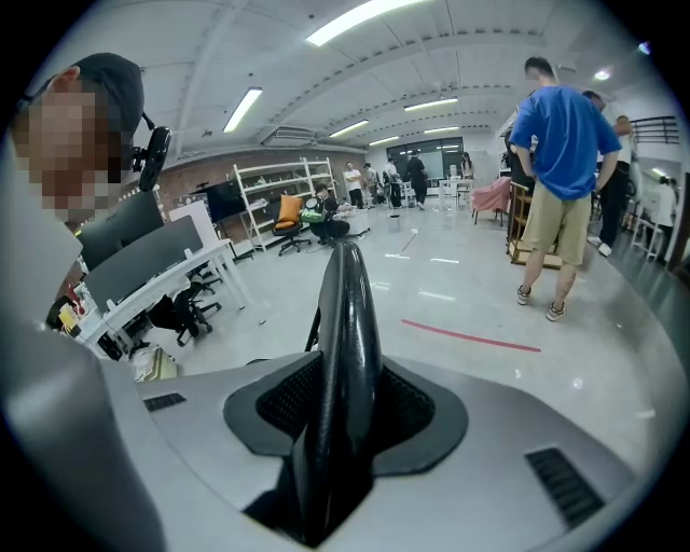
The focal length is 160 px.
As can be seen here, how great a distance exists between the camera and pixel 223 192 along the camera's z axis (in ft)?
8.72

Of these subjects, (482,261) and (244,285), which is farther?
(482,261)

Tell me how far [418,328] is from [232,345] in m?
1.46

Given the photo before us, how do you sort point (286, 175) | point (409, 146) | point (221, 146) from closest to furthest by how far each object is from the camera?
point (221, 146) < point (286, 175) < point (409, 146)

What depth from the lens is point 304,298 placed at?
156.5cm

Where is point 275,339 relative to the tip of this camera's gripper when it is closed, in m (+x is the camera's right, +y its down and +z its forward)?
(-0.547, 0.444, 1.037)

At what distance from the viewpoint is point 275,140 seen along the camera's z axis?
10.960 feet

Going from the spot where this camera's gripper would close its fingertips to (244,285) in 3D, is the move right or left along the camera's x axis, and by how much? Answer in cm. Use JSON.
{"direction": "left", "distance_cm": 80.3}

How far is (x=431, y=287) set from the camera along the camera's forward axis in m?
1.31

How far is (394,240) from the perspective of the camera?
2.42 m

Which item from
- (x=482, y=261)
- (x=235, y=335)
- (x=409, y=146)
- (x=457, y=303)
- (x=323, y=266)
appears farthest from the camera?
(x=409, y=146)

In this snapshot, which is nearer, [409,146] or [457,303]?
[457,303]

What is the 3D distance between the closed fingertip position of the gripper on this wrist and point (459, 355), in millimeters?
998

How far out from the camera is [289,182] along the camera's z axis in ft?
12.68

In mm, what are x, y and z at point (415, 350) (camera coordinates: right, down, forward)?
(396, 448, 863)

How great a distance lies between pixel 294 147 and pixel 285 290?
15.684 ft

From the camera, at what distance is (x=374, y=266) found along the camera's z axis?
72.02 inches

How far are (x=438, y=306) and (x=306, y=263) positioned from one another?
70.98 inches

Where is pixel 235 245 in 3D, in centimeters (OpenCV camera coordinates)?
(-270.9, -70.0, 346.4)

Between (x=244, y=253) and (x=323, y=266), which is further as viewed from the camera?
(x=244, y=253)

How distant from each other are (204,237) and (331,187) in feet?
16.31

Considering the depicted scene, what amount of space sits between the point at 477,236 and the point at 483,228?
0.53 metres

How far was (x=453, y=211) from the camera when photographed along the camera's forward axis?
11.344 feet

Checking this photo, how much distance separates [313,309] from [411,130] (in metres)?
6.33

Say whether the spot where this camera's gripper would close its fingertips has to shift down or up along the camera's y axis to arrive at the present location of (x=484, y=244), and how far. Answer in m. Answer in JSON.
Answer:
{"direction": "up", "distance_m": 0.452}

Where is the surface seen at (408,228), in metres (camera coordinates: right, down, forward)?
(1.121, -0.861, 2.879)

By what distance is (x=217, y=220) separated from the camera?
2.69m
